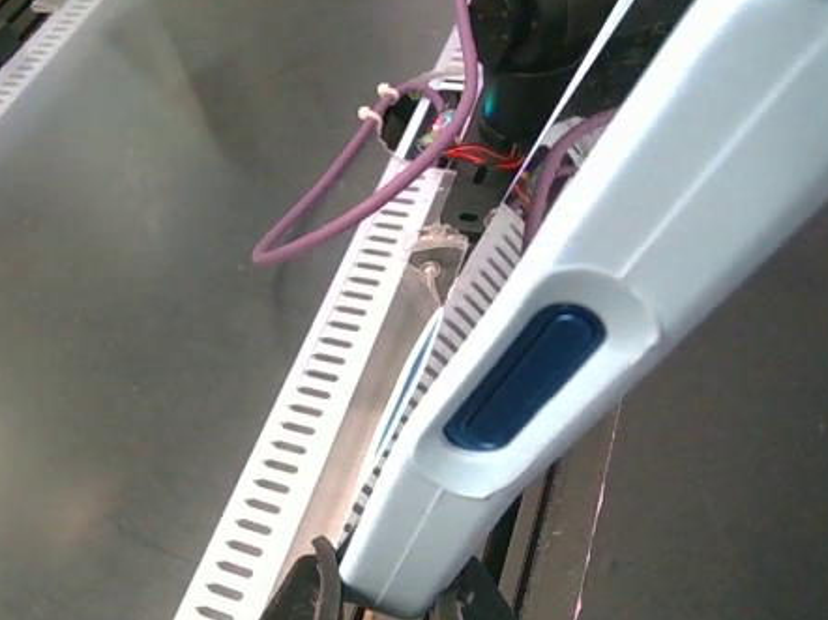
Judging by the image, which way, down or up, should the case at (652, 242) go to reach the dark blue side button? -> Down
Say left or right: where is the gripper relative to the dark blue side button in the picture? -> Left
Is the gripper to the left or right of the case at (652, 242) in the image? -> Left
